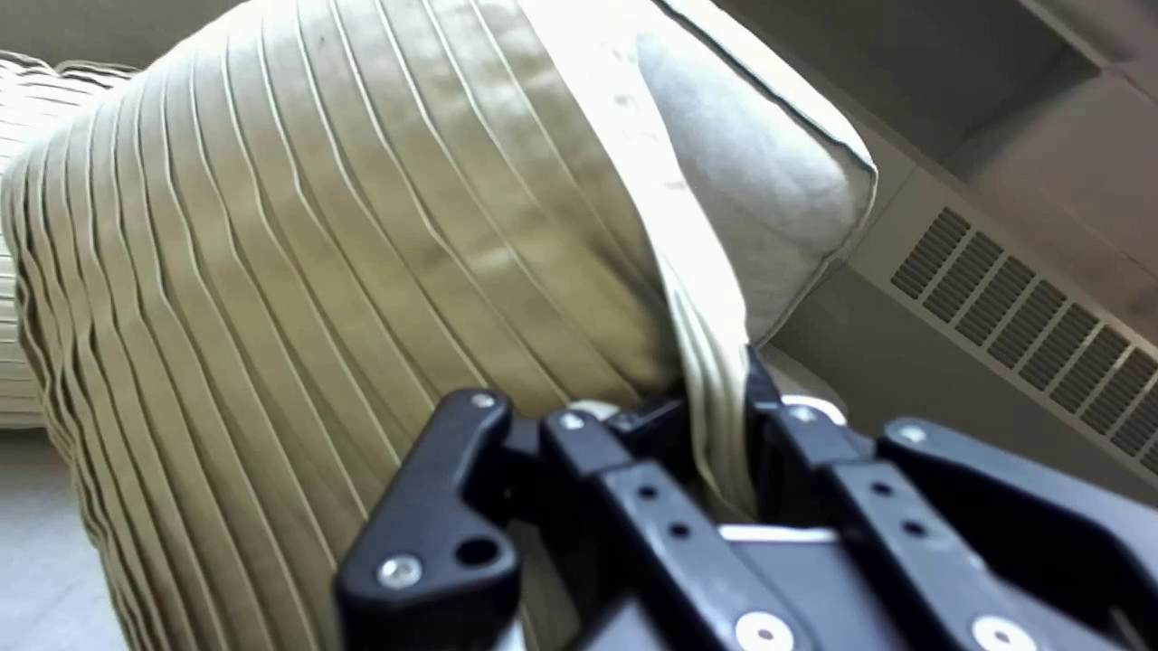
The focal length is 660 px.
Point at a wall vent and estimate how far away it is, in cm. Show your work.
Location: (1075, 363)
Edge pixels: (1019, 382), (1076, 301)
Apparent span = sqrt((1076 - 1019)^2 + (382 - 301)^2) = 99 px
Actual span ≈ 11.3 cm
Distance = focal length * actual span / apparent span = 660 * 11.3 / 99 = 75.3 cm
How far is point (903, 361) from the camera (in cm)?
84.6
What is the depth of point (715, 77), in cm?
52.1
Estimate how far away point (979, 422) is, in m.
0.867
